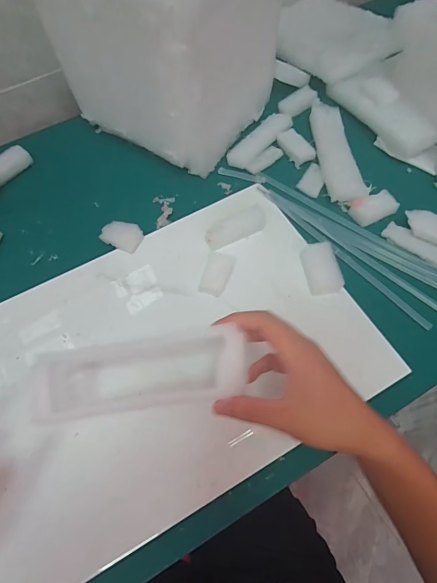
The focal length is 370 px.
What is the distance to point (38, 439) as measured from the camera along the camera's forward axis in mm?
361

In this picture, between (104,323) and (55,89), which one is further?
(55,89)

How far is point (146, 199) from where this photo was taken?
50.8 centimetres

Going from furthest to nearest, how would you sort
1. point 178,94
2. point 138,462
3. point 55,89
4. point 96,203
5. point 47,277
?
1. point 55,89
2. point 96,203
3. point 47,277
4. point 178,94
5. point 138,462

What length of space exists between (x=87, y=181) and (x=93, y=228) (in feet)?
0.282

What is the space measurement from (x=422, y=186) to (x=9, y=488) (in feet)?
1.973

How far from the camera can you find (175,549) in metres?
0.329

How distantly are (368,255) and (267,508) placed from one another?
1.184 ft

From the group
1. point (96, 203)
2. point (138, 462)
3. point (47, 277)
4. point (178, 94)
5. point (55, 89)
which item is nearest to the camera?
point (138, 462)

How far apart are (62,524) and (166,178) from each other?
1.392 feet

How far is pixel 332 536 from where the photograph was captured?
3.168 feet

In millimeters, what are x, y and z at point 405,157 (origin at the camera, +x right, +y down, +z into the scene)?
(256, -184, 505)

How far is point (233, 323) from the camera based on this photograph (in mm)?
305

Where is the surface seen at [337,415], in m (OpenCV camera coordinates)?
(0.089, 0.093, 0.277)

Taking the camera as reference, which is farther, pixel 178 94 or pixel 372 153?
pixel 372 153

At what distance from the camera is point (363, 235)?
0.467m

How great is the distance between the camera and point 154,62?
15.15 inches

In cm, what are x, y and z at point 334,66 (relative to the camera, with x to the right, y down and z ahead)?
(18.1, -35.3, 57.7)

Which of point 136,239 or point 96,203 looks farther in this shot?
point 96,203

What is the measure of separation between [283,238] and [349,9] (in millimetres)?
507

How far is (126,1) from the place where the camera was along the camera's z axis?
0.339m

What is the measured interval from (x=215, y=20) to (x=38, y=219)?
32.8cm

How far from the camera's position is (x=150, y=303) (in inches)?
16.75
